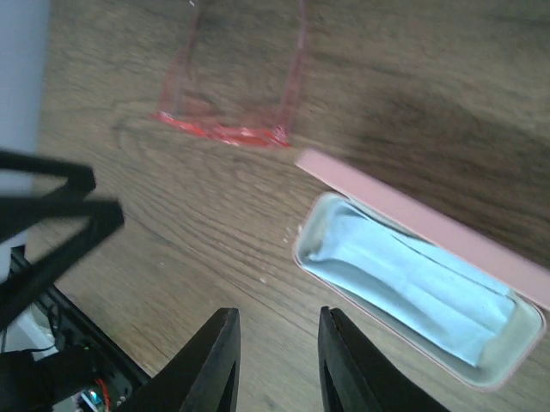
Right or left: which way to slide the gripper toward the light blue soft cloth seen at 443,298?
right
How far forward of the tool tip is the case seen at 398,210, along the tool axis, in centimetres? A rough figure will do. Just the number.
8
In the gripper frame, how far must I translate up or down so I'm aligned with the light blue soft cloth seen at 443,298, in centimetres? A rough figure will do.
down 9
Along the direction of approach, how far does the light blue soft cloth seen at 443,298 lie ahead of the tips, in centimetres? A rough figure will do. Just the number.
11
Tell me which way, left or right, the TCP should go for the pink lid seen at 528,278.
right
